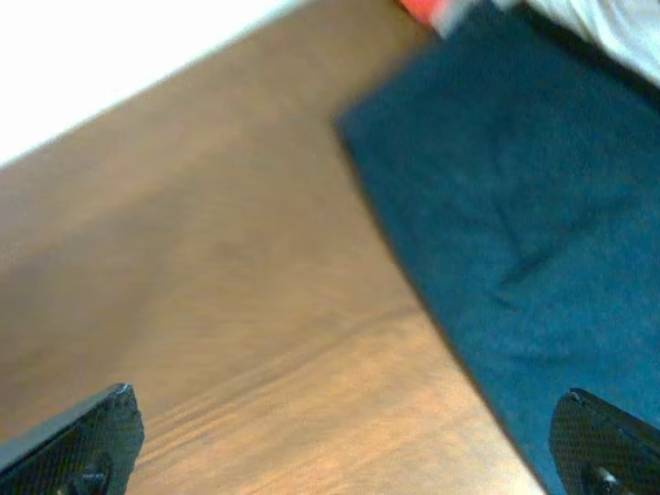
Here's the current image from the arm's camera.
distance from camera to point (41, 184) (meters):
0.562
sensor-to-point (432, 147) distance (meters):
0.464
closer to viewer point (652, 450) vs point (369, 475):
point (652, 450)
